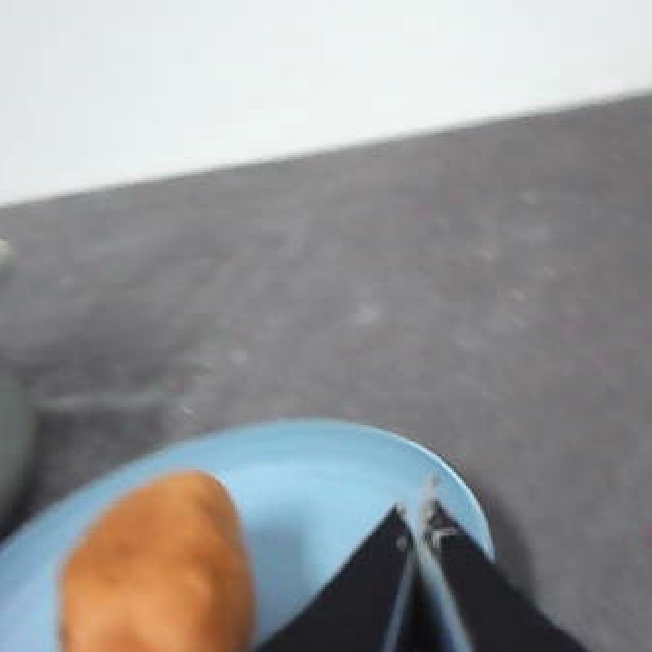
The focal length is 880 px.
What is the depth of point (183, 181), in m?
0.835
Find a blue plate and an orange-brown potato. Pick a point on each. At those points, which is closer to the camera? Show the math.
Blue plate: pixel (314, 486), depth ≈ 36.4 cm
Orange-brown potato: pixel (157, 600), depth ≈ 25.4 cm
Compare the depths: 25.4 < 36.4
Closer to the camera: orange-brown potato
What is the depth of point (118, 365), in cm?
52.1
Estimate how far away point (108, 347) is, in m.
0.547
